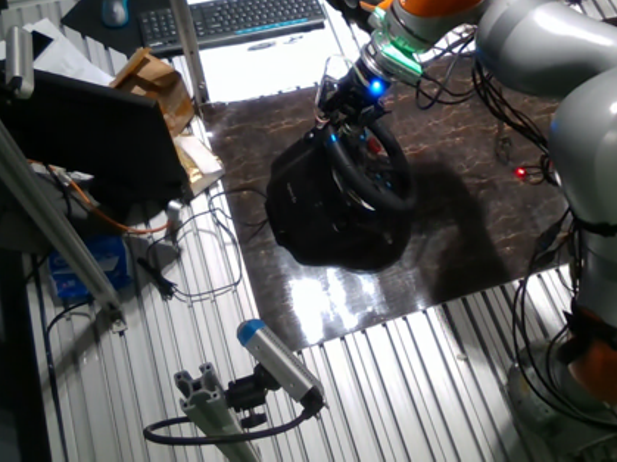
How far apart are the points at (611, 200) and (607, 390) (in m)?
0.314
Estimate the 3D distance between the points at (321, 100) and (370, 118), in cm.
9.9
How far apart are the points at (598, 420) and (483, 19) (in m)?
0.706
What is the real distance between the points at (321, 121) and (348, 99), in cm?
7.5
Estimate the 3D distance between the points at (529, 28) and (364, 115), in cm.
45.1
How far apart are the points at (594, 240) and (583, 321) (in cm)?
13.5
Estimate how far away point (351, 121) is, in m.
1.241
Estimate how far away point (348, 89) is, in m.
1.188
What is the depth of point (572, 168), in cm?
78.8
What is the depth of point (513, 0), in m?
0.904
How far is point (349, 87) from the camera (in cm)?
118.6
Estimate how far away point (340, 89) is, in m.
1.186
